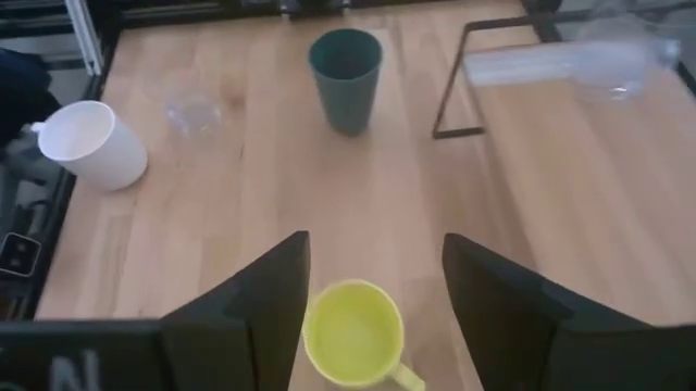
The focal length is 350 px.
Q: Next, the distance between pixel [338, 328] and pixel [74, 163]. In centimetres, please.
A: approx. 35.2 cm
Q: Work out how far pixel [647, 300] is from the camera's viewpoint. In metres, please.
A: approx. 0.256 m
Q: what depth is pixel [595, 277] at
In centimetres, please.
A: approx. 26.4 cm
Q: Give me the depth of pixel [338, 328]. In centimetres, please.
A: approx. 37.6 cm
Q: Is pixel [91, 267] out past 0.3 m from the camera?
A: yes
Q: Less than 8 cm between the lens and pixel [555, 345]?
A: yes
